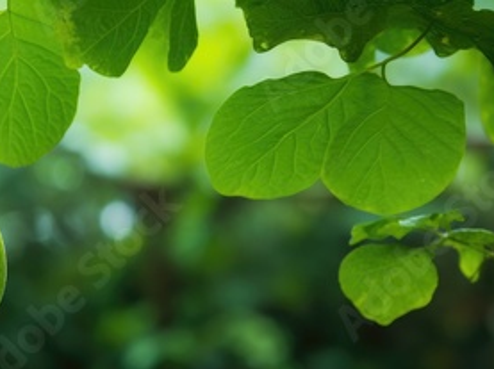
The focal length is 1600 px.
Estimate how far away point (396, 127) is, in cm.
105.8
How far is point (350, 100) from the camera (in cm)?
104.5
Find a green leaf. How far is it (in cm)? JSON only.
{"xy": [337, 141], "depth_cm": 105.0}
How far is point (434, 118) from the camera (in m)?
1.058
